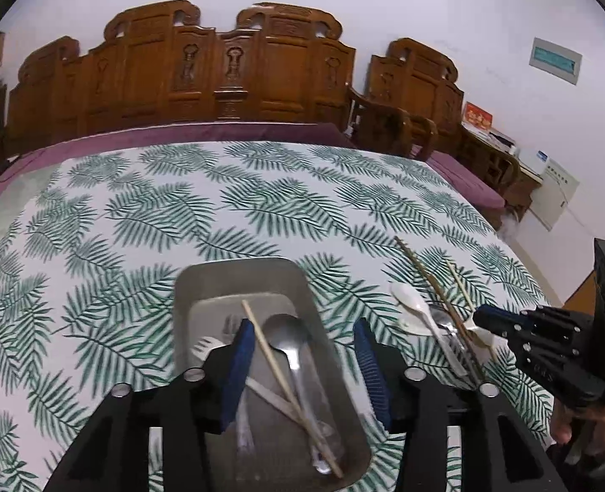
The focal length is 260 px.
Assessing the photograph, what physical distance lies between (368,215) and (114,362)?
17.04 inches

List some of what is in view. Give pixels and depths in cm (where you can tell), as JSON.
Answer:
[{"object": "steel spoon", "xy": [290, 344], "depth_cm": 23.5}, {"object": "white spoon", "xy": [411, 305], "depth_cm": 29.4}, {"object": "chopstick", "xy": [279, 373], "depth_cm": 21.6}, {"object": "metal tray", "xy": [238, 280], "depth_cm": 25.9}, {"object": "white plastic fork", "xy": [208, 346]}]

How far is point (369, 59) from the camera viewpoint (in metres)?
1.128

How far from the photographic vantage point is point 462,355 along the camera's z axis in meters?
0.256

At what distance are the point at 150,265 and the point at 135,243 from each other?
0.054 metres

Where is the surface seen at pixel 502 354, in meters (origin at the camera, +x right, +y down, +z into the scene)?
(0.284, 0.148, 0.262)

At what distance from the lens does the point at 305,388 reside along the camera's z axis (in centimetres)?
21.0

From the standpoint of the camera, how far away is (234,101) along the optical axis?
1.076 m

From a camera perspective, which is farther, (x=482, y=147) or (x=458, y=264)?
(x=482, y=147)

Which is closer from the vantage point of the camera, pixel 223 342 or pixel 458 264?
pixel 223 342

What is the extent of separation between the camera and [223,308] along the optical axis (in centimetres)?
25.7

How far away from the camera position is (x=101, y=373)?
172 mm

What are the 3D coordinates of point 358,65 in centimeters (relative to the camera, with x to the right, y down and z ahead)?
(29.9, -98.8, 114.5)

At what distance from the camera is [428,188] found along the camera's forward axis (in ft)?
1.999

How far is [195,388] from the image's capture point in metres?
0.070

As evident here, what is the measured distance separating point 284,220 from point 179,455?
36.0cm

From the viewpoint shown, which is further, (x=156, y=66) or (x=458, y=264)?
(x=156, y=66)

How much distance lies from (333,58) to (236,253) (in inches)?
49.09
